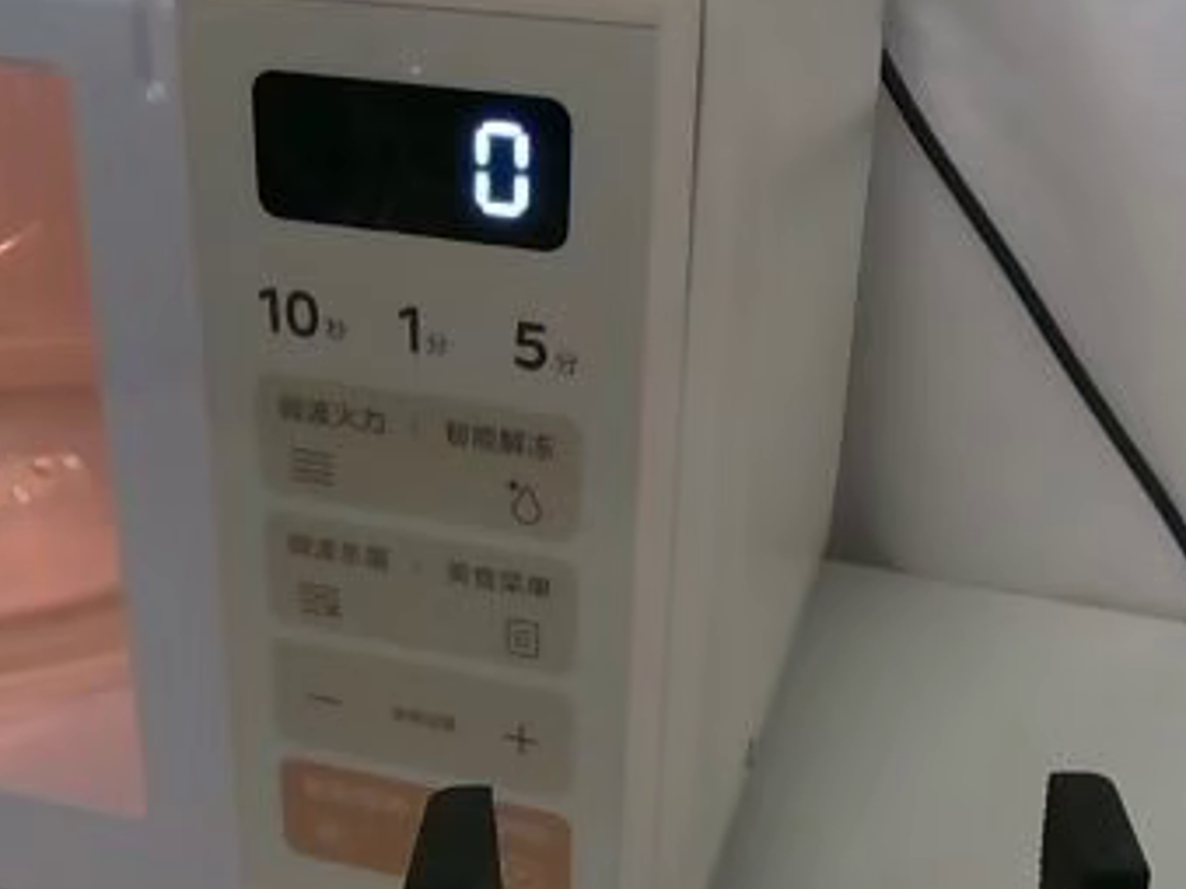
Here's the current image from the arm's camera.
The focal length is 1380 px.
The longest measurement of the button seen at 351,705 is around 5.7 cm.
